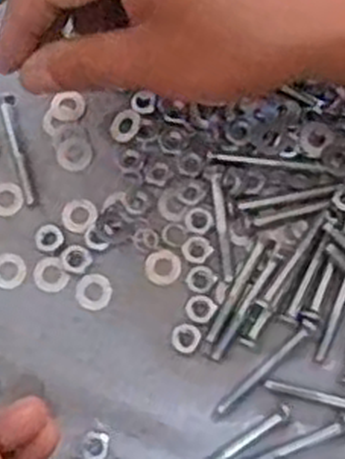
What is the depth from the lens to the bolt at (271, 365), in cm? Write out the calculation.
Opposite edges: (315, 313), (219, 419)
True span across the line of sight ≈ 6.3 cm
Apparent span = sqrt((315 - 219)^2 + (419 - 313)^2) = 143 px
Focal length ≈ 860 px
Depth = focal length * true span / apparent span = 860 * 6.3 / 143 = 37.9 cm
